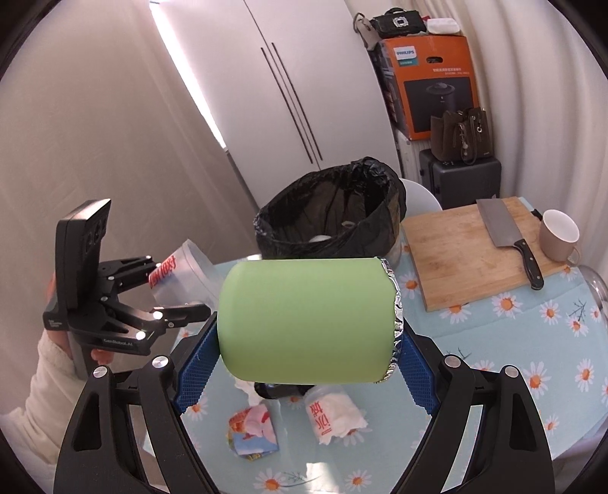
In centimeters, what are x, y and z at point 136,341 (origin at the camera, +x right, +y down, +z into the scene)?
(-12.3, 6.5, 13.1)

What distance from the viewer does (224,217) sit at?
1216 millimetres

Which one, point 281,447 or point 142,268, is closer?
point 142,268

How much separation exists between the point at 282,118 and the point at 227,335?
1.366 m

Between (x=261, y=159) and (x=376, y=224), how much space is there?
4.134 feet

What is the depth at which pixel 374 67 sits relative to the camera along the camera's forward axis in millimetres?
941

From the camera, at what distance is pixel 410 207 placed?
1.803 feet

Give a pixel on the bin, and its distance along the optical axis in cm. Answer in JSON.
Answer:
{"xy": [331, 217], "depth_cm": 52.8}

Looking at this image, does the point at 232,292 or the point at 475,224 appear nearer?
the point at 232,292

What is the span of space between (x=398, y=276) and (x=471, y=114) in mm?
864

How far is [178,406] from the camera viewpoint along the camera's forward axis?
6.1cm

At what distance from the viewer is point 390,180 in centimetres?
33.7

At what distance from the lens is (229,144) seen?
1.313 metres

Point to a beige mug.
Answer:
(559,236)

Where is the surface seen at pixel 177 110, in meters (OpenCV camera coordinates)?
(-0.645, -0.735, 0.911)

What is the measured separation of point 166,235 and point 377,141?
122.2 centimetres

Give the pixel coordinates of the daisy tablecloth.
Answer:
(532, 342)

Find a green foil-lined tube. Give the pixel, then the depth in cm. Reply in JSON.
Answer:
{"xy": [308, 319], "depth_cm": 9.4}

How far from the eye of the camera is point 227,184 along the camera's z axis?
129.7 cm

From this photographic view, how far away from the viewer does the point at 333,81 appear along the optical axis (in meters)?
1.016

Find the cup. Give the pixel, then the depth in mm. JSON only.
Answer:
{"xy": [186, 277], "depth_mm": 184}

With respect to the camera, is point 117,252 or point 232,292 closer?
point 232,292

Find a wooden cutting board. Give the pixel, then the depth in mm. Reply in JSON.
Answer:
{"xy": [471, 251], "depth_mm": 376}
